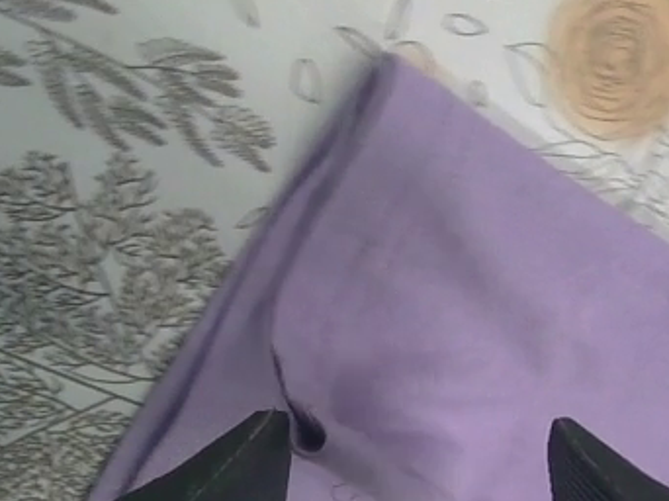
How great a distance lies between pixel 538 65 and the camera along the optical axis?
17.5 cm

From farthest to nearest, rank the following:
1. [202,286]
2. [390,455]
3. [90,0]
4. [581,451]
[390,455]
[202,286]
[90,0]
[581,451]

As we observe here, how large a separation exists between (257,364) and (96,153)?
59mm

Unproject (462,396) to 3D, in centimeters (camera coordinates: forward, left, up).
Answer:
(20.0, -3.4, -3.9)

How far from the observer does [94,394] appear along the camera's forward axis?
182 millimetres

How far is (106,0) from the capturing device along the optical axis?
0.514 ft

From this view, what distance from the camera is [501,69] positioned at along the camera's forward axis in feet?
0.570

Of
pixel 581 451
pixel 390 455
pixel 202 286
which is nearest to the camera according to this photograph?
pixel 581 451

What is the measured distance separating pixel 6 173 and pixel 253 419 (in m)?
0.072

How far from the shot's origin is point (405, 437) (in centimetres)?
20.1

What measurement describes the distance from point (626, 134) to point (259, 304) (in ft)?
0.320

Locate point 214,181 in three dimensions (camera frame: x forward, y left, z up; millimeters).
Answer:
(171, 25, 14)

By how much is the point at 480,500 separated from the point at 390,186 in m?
0.097

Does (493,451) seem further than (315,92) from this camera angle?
Yes

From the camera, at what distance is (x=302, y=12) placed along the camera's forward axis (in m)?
0.163

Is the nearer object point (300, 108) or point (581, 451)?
point (581, 451)

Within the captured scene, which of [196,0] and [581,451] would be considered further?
[196,0]

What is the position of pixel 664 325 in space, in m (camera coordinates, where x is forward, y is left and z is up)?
(0.204, -0.092, -0.021)

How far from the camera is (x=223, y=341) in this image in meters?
0.183

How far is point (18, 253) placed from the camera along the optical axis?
16.9cm

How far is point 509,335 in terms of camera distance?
0.197m

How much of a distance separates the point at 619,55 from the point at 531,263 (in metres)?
0.053

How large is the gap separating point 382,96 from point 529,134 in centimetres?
3.6
